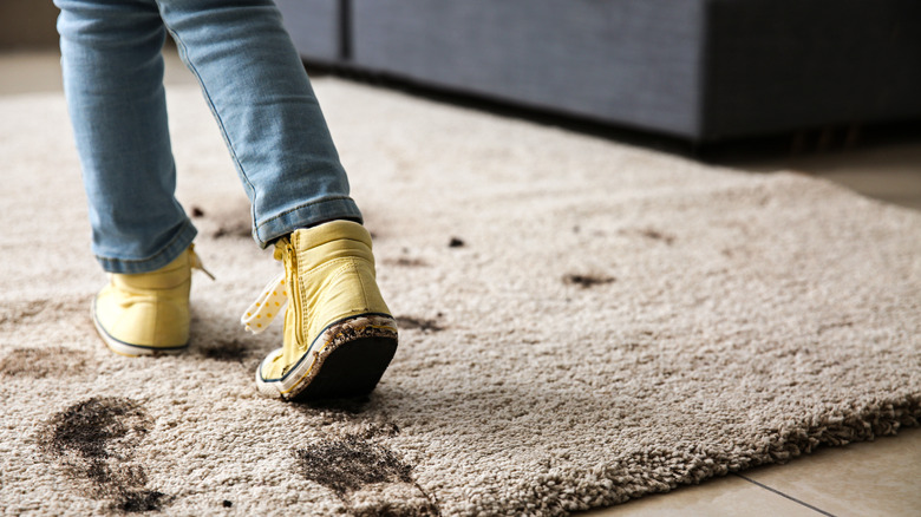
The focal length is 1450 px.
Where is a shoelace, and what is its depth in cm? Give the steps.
Location: (266, 306)
Edges: (248, 331), (283, 273)
Apparent span = sqrt((283 - 248)^2 + (331 - 273)^2) = 68 px
Real span: about 5.2 cm
Distance = focal length * real span / apparent span = 1450 * 5.2 / 68 = 110.9 cm
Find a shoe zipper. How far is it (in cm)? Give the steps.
Location: (295, 294)
Edges: (291, 243), (300, 345)
Apparent span = sqrt((300 - 291)^2 + (345 - 243)^2) = 102 px
Real span: about 7.6 cm
Distance = focal length * real span / apparent span = 1450 * 7.6 / 102 = 108.0 cm
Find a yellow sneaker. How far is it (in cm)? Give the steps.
Location: (324, 315)
Edges: (319, 398), (333, 221)
Apparent span = sqrt((333 - 319)^2 + (398 - 221)^2) = 178 px
Real span: about 13.0 cm
Distance = focal length * real span / apparent span = 1450 * 13.0 / 178 = 105.9 cm
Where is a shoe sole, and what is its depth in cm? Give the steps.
Location: (338, 361)
Edges: (260, 392), (396, 334)
Apparent span = sqrt((396 - 260)^2 + (392 - 334)^2) = 148 px
Real span: about 10.8 cm
Distance = focal length * real span / apparent span = 1450 * 10.8 / 148 = 105.8 cm
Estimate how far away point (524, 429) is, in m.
1.087
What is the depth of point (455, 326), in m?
1.297
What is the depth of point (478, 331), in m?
1.286
